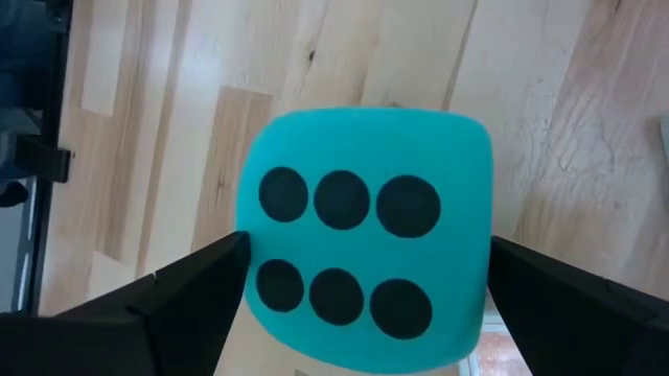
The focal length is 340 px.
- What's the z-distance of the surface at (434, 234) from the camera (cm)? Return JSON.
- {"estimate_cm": 9.5}
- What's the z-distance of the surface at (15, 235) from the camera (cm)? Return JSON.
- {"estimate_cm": 28.0}
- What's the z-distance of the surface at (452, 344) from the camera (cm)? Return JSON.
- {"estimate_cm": 9.5}
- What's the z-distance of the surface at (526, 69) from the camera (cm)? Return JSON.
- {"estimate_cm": 14.9}
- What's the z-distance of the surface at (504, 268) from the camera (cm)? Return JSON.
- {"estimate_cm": 9.4}
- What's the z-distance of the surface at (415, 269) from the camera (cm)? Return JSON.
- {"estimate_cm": 9.7}
